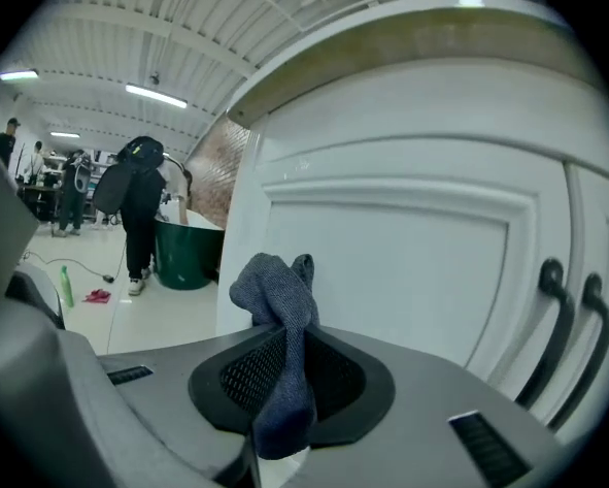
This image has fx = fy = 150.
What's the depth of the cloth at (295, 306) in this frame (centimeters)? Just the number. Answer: 10.4
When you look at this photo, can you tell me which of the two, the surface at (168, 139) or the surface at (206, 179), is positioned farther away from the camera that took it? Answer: surface at (168, 139)
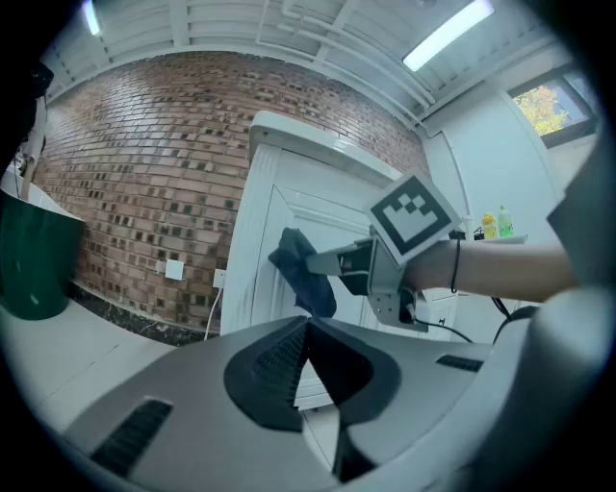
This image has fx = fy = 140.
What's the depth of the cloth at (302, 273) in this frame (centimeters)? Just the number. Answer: 21.4
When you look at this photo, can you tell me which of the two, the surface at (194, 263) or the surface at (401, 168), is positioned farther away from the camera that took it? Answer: surface at (401, 168)
